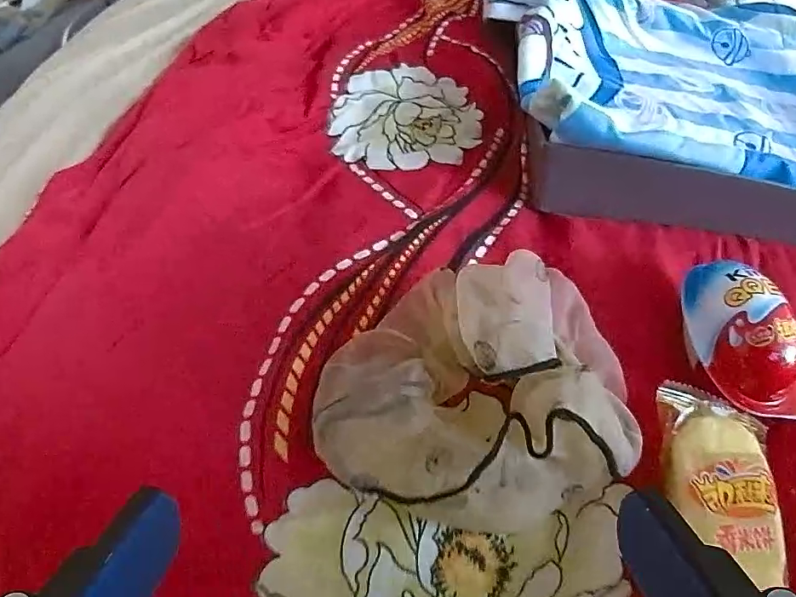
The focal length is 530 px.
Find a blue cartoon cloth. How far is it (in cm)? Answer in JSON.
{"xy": [753, 90], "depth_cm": 31.6}
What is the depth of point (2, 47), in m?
0.551
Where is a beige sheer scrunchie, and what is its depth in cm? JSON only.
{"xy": [479, 463], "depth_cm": 13.4}
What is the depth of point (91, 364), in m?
0.178
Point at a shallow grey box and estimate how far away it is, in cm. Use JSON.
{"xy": [569, 179], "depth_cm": 22.3}
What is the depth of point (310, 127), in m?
0.266
